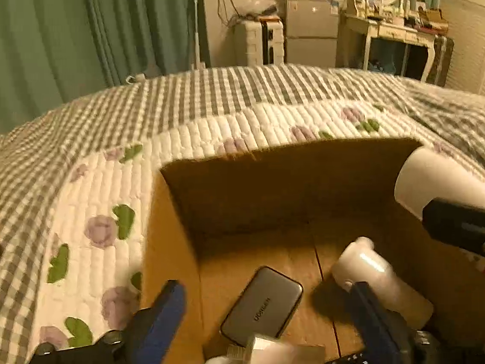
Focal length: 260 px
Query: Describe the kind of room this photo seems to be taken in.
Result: It looks like a bedroom, with a bed in front and furniture behind it.
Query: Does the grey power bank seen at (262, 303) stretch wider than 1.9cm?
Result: Yes.
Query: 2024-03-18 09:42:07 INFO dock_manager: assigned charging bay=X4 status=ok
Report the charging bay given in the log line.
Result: X4
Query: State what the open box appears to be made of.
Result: The open box appears to be made of brown cardboard.
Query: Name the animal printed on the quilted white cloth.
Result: No animal; it has flowers and leaves.
